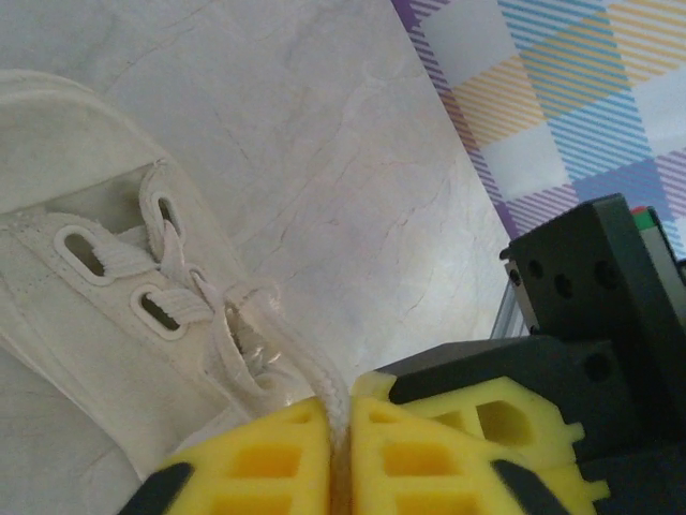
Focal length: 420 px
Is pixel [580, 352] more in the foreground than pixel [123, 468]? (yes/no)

yes

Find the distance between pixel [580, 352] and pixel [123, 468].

approx. 18.9 cm

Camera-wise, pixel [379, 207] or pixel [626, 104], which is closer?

pixel [379, 207]

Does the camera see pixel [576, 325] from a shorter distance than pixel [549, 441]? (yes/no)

no

